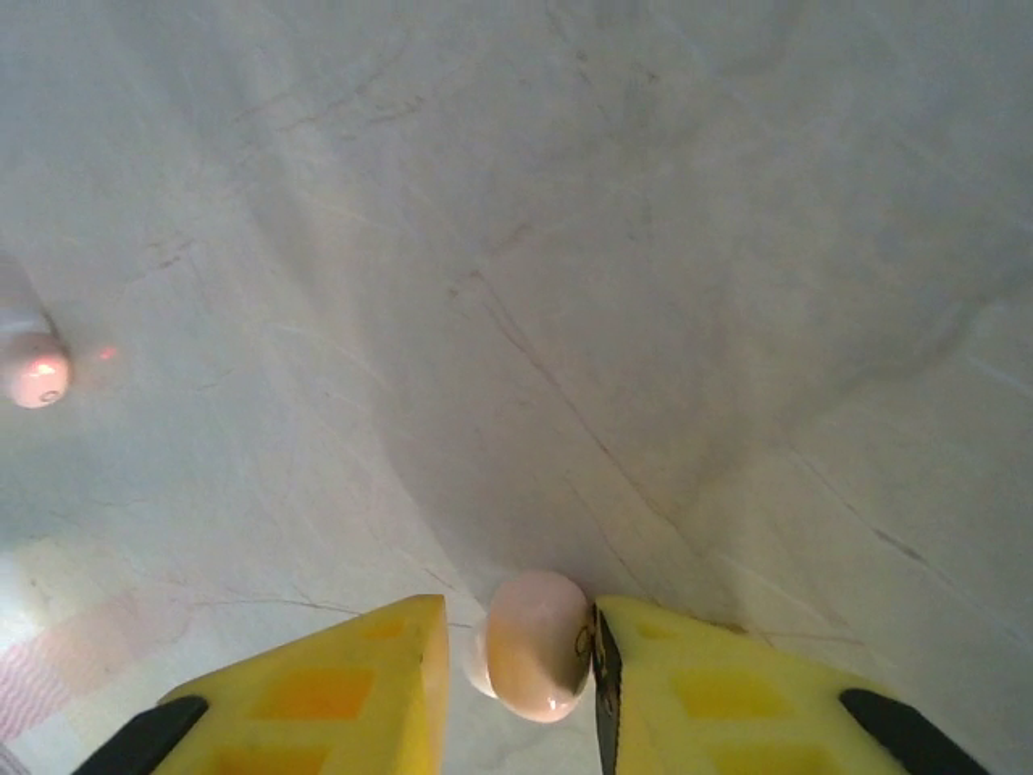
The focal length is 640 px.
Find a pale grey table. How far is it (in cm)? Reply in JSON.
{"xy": [646, 242], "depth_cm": 7.3}
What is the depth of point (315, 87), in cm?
9.5
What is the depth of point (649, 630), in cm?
7.8
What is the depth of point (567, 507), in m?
0.092
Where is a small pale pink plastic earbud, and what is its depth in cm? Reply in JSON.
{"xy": [539, 645], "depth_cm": 9.1}
